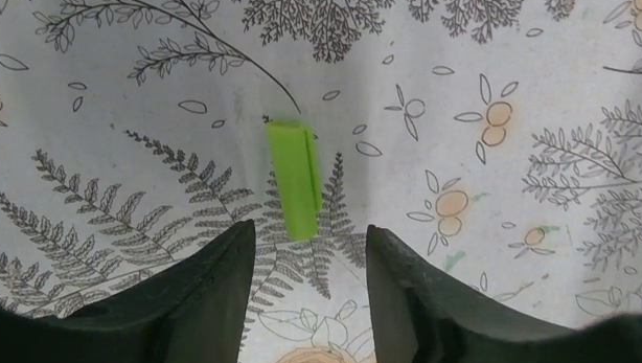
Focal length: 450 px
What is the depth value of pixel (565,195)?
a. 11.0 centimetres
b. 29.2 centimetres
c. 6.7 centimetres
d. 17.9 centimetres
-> d
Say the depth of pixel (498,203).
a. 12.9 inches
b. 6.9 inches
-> b
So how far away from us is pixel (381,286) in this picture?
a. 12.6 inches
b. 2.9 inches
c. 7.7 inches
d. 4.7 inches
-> d
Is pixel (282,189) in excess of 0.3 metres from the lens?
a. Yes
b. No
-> b
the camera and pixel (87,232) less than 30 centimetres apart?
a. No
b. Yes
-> b
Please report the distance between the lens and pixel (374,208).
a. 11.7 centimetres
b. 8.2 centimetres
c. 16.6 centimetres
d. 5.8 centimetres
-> c
